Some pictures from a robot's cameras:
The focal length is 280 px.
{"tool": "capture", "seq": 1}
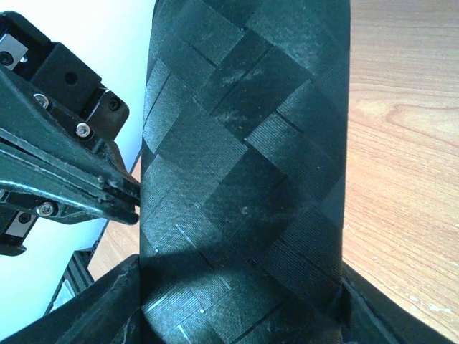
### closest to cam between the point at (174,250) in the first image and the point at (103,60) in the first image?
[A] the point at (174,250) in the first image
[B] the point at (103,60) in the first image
A

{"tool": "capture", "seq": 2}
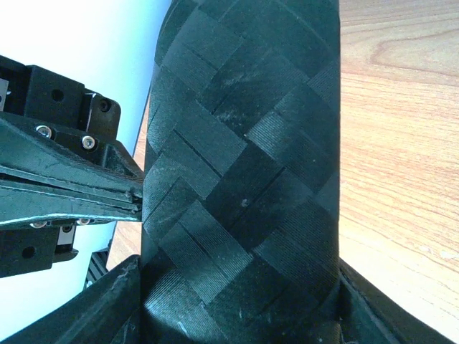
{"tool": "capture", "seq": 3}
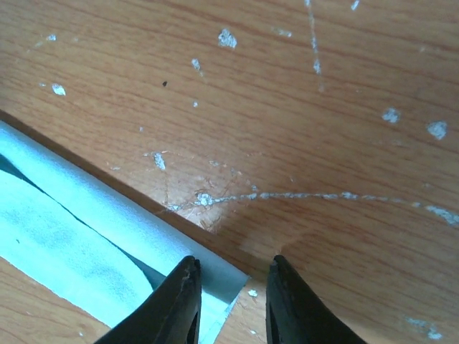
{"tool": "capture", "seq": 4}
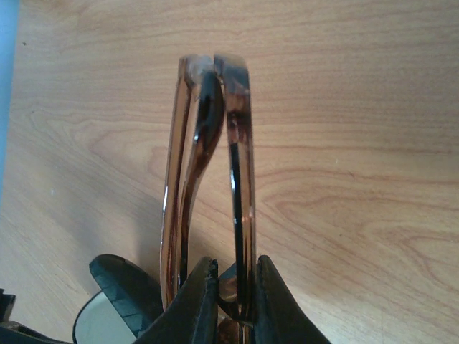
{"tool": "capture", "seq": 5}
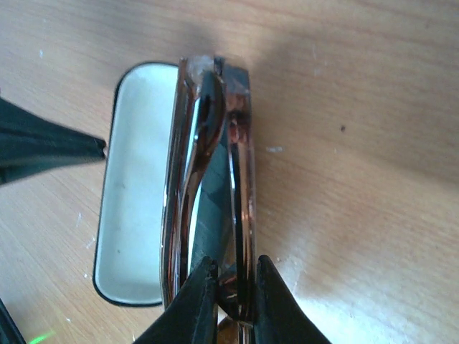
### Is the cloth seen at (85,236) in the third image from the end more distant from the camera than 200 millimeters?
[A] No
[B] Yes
A

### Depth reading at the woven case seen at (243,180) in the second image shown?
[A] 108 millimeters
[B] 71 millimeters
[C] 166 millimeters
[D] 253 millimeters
B

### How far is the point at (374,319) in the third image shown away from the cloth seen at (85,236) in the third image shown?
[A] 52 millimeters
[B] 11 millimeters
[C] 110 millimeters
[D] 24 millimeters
C

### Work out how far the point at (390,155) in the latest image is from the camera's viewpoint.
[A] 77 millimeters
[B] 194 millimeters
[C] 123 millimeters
C

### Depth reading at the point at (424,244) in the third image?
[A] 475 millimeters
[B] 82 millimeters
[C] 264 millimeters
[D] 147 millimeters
B

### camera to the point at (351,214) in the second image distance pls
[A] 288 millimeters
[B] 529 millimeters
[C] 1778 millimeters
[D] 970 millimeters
A

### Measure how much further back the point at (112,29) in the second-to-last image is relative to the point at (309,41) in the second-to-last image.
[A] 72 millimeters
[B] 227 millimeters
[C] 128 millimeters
C

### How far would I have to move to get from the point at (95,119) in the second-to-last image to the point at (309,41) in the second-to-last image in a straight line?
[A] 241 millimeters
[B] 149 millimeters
A

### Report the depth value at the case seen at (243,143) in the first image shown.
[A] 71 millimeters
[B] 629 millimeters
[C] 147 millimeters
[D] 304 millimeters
A

